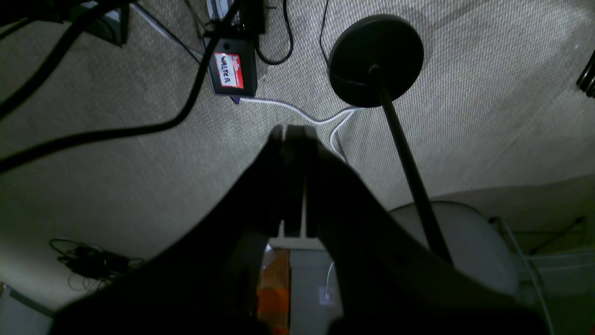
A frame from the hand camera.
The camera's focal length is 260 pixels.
Tell me the distance from the viewpoint to the surface at x=226, y=39. In mm, please.
485 mm.
Need to know how much deeper the surface at x=331, y=141 is than the surface at x=200, y=17. In mm, please.
239 mm.
quick q: the surface at x=369, y=55 under 1100 mm from the cam?
Yes.
The surface at x=197, y=30 from the surface at x=226, y=39, distance? In mm, please.
138 mm.
How far back from the lens is the surface at x=197, y=30? In mm, please.
569 mm.
